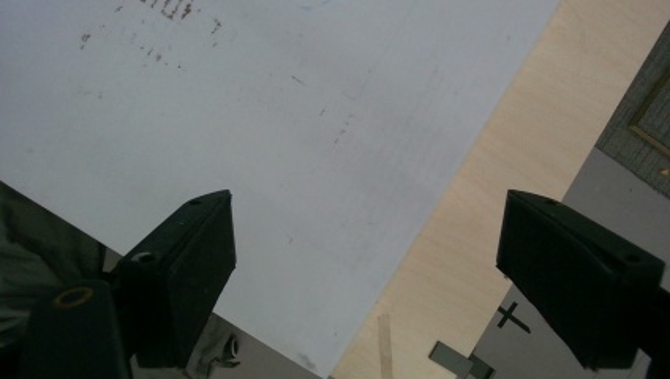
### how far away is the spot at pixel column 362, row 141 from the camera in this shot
Approx. 34.1 centimetres.

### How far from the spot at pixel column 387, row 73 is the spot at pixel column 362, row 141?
Approx. 7.3 centimetres.

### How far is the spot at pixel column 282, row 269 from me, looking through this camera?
Approx. 33.8 centimetres.

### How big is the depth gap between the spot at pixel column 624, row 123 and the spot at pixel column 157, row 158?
Approx. 68.1 centimetres.

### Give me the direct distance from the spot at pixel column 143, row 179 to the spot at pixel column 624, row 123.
Approx. 127.2 centimetres.

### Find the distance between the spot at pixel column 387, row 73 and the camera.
Approx. 34.2 centimetres.

